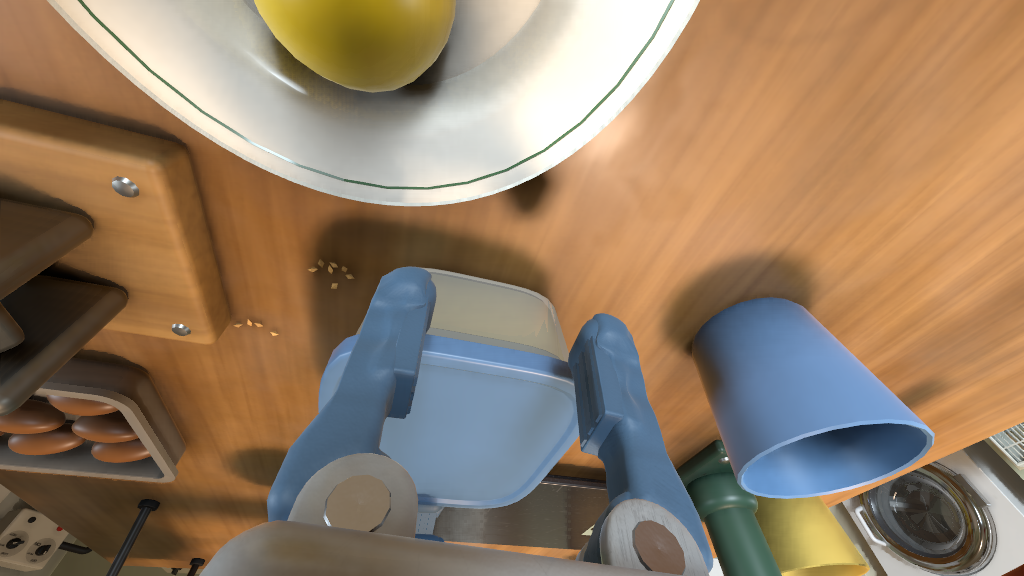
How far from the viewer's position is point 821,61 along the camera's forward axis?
12.9 centimetres

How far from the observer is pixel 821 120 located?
142mm

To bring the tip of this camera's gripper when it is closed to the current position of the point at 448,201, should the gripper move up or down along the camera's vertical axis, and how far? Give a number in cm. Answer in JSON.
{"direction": "up", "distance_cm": 4.2}

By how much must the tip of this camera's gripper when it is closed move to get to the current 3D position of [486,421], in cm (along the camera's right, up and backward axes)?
(-0.9, -4.8, -4.5)

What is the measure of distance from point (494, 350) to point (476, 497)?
0.428 ft

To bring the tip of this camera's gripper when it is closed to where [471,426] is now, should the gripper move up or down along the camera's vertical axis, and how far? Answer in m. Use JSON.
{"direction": "down", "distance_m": 0.051}

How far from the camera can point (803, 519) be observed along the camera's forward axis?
327mm

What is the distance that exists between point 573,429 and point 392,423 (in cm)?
8.0

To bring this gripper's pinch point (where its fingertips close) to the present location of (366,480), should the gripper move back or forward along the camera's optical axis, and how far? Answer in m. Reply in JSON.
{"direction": "back", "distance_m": 0.063}

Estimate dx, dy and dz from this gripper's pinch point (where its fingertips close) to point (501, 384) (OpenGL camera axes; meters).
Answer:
(-0.002, -0.027, -0.027)

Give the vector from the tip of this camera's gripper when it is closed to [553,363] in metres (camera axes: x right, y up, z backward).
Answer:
(0.018, -0.019, -0.025)

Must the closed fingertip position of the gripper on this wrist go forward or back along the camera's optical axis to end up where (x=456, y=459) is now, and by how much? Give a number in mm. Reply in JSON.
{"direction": "forward", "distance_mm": 69}

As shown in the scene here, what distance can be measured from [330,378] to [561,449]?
0.110 metres

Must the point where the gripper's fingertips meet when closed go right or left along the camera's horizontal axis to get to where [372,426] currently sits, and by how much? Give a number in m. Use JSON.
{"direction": "left", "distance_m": 0.024}

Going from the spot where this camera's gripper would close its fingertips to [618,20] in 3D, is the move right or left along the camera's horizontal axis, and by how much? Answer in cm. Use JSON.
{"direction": "right", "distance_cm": 3.2}

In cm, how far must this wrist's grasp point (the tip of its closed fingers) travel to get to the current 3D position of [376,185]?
6.7

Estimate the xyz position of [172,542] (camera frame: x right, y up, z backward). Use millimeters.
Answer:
(-398, -298, -446)

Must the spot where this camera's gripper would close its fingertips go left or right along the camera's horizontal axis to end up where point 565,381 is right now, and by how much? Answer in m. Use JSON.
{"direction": "right", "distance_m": 0.022}

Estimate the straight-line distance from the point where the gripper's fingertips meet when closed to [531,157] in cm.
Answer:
5.6

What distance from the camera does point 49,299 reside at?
0.147 meters
